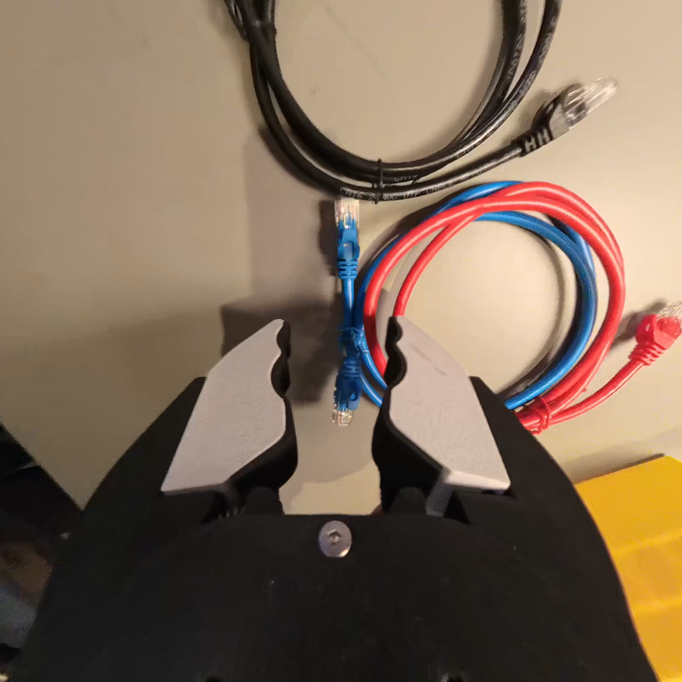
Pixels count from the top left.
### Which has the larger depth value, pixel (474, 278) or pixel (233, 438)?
That would be pixel (474, 278).

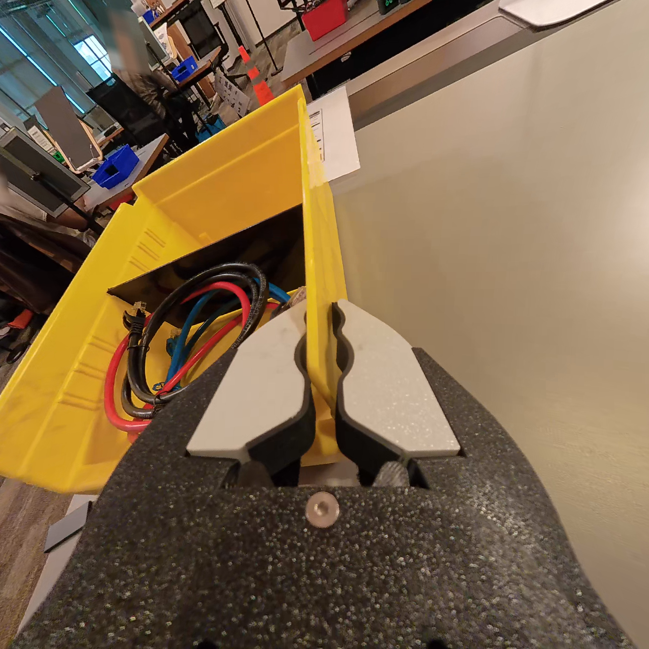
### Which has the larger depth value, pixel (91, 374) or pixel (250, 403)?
That would be pixel (91, 374).

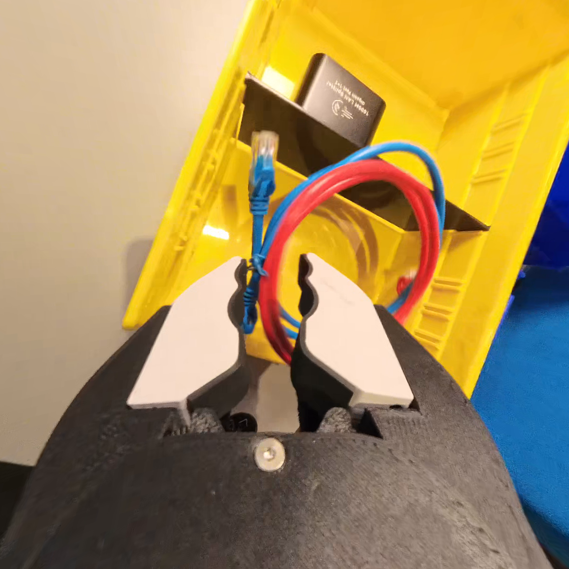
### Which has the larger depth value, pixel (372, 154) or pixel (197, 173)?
That would be pixel (372, 154).

